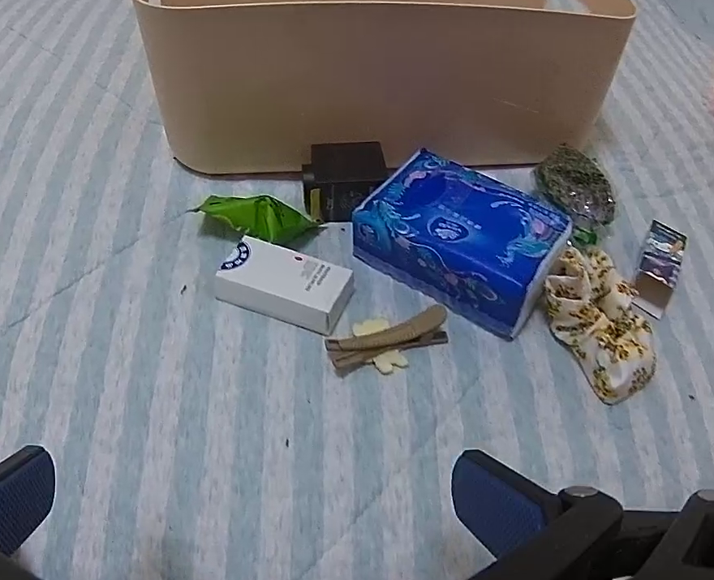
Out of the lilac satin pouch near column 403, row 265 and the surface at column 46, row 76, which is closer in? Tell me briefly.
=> I can't tell, because I don't see any lilac satin pouch.
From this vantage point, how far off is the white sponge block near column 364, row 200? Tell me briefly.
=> There isn't a white sponge block in this view.
